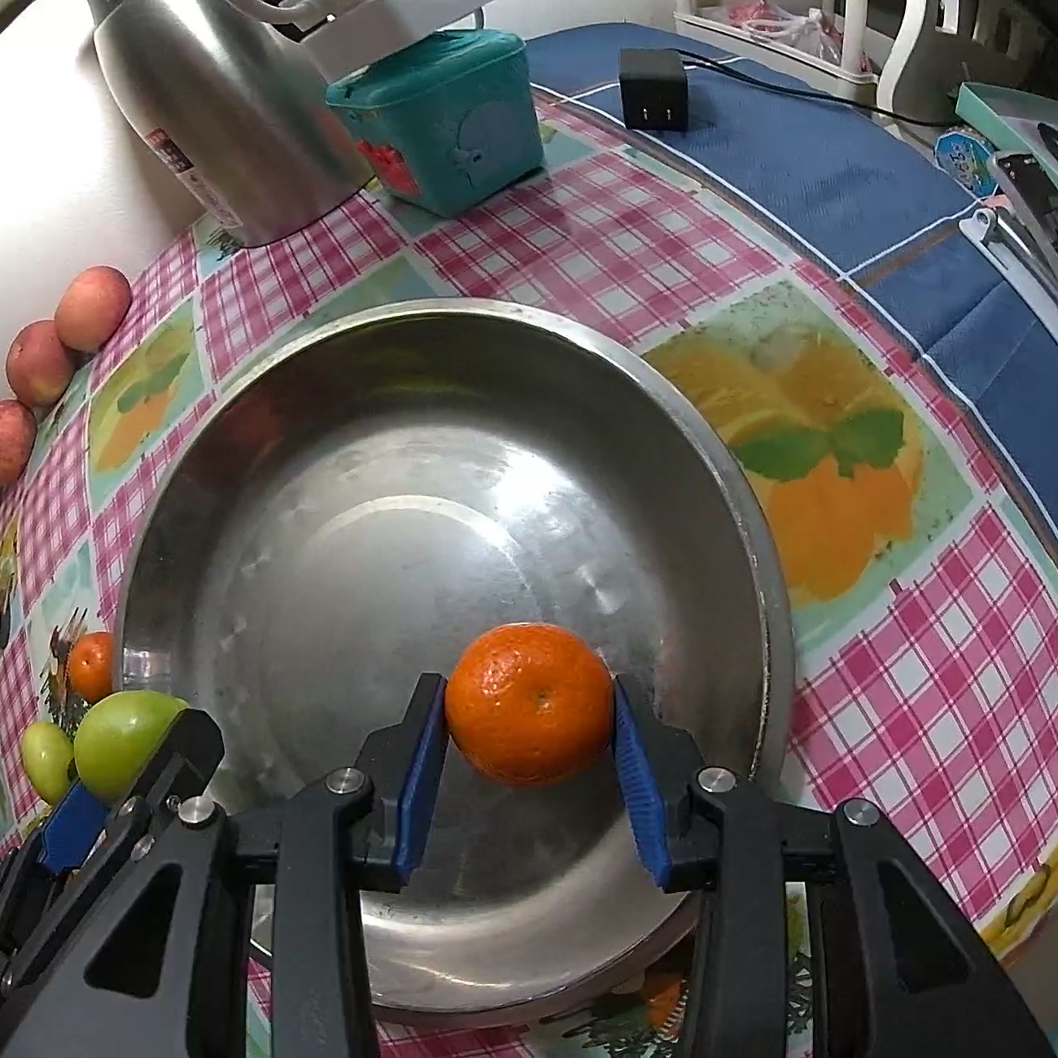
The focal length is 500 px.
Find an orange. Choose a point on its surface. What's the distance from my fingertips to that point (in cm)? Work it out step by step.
Where the fingertips would meet: at (528, 697), depth ≈ 12.9 cm
Orange: at (527, 696), depth ≈ 10.1 cm
Ahead = object depth − fingertip depth = 10.1 − 12.9 = -2.8 cm
Right of the fingertips ≈ 0.0 cm
Down from the fingertips ≈ -0.8 cm
Straight-line distance = √(ahead² + right² + down²) = √((-2.8)² + 0.0² + (-0.8)²) = 2.9 cm
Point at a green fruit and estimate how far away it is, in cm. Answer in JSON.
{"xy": [125, 725], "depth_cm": 10.7}
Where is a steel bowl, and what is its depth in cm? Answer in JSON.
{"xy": [428, 475], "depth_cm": 16.9}
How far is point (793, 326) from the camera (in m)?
0.155
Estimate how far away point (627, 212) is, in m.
0.184
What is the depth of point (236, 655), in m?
0.171
